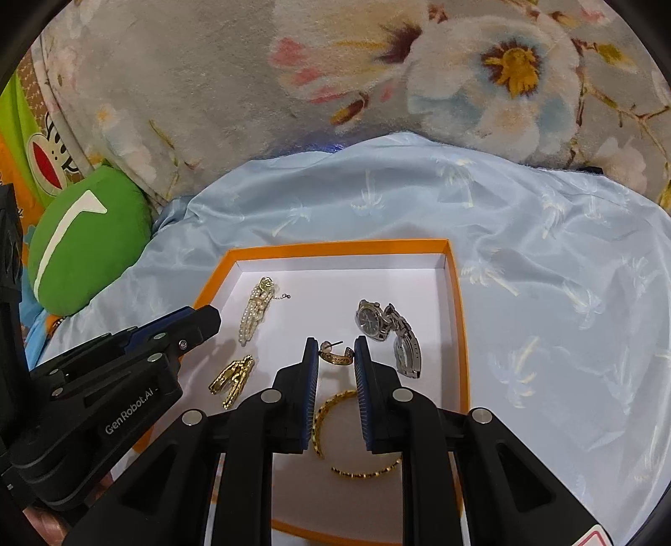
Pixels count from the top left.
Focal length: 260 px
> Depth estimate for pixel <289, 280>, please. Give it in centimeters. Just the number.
23.9
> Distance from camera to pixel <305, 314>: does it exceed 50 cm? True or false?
false
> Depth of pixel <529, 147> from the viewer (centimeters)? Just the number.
22.1
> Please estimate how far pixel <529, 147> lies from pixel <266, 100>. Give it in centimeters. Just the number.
32.9
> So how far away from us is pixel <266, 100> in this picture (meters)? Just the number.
0.251
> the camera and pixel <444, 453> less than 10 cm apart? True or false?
true
